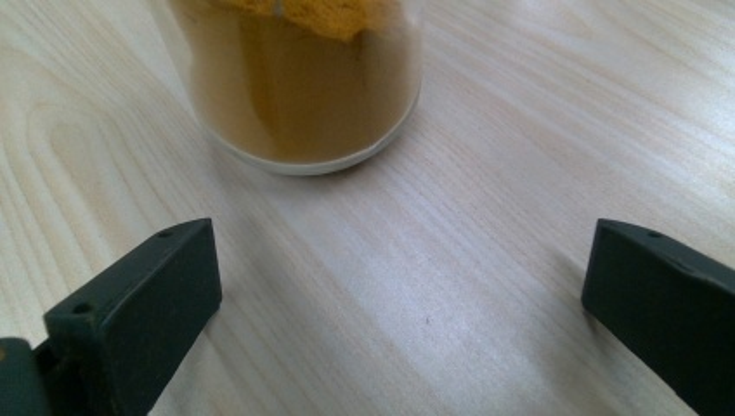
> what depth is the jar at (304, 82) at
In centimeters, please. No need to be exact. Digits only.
11
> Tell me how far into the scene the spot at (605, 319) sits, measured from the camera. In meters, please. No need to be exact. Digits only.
0.09
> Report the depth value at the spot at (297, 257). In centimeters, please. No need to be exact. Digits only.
14
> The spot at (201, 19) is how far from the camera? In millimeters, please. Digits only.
95
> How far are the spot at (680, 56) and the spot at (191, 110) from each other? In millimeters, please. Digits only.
237
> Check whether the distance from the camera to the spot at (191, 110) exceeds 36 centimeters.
No.
